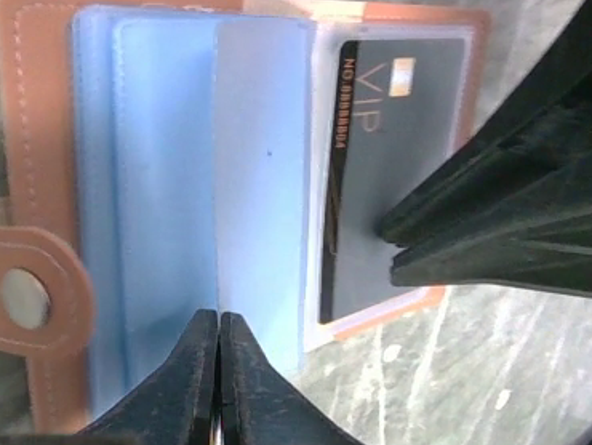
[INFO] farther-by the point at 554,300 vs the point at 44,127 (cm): 20.6
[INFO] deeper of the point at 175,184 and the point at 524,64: point at 524,64
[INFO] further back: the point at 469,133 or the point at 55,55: point at 469,133
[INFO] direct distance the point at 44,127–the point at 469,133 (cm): 15.6
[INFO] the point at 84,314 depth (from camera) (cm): 10.9
